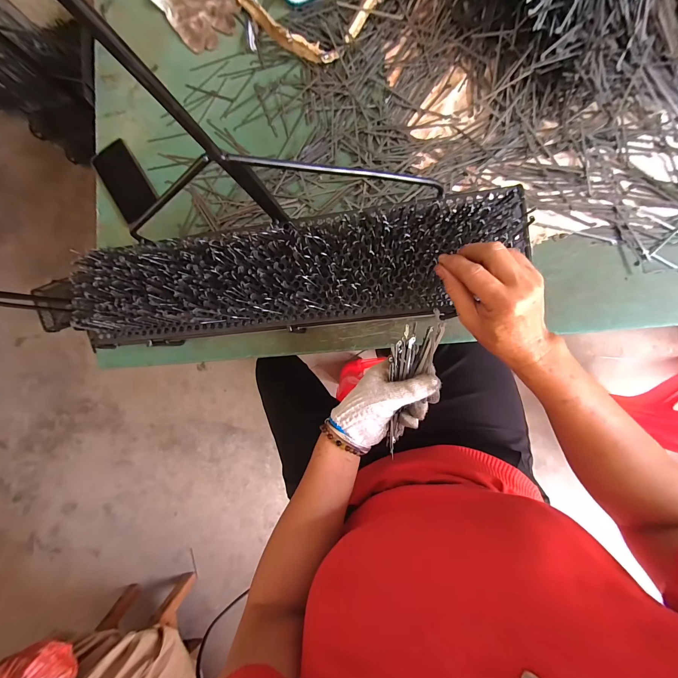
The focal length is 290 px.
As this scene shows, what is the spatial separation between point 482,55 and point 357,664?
741mm

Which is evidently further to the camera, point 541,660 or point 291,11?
point 291,11

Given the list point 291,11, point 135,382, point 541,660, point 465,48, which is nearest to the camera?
point 541,660

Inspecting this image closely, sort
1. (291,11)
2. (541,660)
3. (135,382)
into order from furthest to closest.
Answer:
(135,382), (291,11), (541,660)

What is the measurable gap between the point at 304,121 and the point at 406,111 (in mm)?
173

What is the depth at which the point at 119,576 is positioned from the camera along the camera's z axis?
1.22m

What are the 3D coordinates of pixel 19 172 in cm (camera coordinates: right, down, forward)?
(-133.9, -69.7, 123.3)

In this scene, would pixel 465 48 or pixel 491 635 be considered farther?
pixel 465 48

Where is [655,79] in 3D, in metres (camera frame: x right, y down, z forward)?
(0.447, -0.366, 0.409)

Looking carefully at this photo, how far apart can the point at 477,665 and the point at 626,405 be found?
3.297 ft

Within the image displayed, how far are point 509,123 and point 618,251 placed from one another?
0.25 meters

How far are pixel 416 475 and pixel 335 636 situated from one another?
20.8 centimetres

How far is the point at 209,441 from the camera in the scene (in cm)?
114.7

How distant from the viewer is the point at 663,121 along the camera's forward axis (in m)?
0.42

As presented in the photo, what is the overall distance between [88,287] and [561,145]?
2.313 feet

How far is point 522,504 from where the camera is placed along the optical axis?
0.859 ft

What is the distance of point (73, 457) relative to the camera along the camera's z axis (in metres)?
1.28

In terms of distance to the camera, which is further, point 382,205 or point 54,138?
point 54,138

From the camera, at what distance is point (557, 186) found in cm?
43.1

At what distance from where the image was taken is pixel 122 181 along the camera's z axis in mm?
539

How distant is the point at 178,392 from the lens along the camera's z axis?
1.17 metres

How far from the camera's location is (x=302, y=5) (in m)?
0.52

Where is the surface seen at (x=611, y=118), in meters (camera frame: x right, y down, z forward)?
(0.398, -0.322, 0.424)
